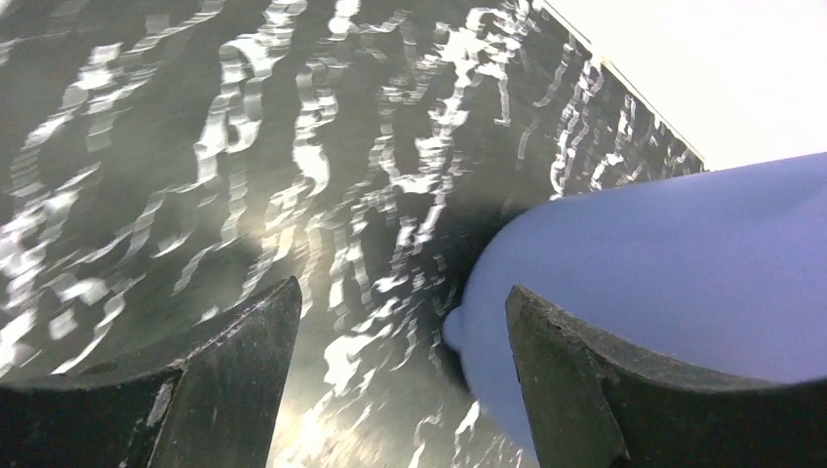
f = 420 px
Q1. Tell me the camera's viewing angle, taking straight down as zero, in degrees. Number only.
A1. 27

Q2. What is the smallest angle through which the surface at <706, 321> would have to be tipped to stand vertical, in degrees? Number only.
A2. 0

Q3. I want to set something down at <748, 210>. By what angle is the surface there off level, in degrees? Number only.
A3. 86

